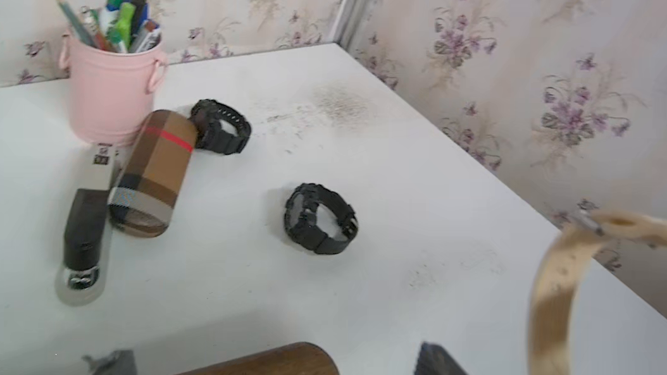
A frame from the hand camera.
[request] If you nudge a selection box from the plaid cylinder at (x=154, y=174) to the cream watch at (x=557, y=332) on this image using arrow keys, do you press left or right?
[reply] Right.
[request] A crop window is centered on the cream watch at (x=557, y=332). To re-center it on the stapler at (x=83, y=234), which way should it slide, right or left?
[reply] Left.
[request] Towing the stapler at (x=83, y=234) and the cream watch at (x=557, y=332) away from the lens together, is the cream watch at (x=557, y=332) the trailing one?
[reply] Yes.
